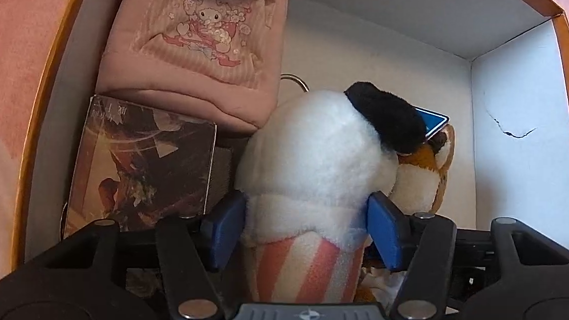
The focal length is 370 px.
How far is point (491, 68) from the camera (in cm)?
30.1
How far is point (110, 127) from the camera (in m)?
0.133
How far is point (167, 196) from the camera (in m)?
0.136
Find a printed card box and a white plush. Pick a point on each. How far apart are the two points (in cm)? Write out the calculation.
Printed card box: at (147, 162), depth ≈ 13.6 cm
White plush: at (317, 157), depth ≈ 13.7 cm
Offset across the image ≈ 6.7 cm
Depth offset = 13.7 − 13.6 = 0.1 cm
Total distance = √(offset across the image² + depth offset²) = √(6.7² + 0.1²) = 6.7 cm
